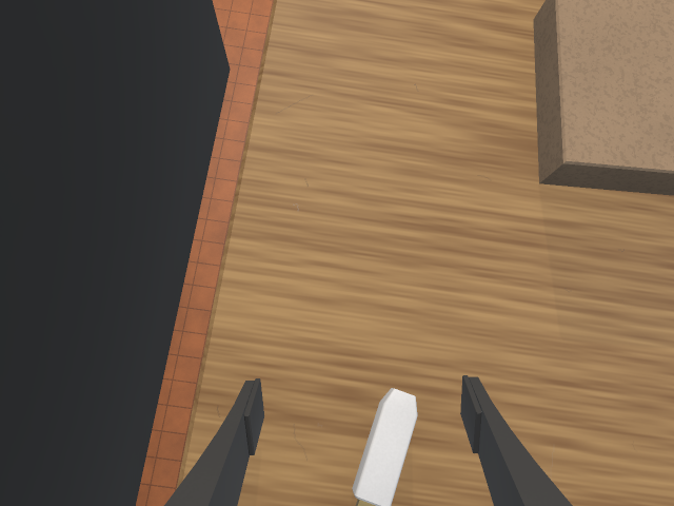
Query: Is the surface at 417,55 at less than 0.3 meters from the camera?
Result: yes
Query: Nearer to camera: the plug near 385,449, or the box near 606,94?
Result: the plug
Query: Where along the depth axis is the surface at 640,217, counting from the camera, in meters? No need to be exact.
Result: 0.20 meters
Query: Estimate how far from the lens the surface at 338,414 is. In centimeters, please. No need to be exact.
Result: 18 centimeters
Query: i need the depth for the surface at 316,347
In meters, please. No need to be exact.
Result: 0.18 meters
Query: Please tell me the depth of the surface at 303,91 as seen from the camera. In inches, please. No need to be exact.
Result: 8 inches
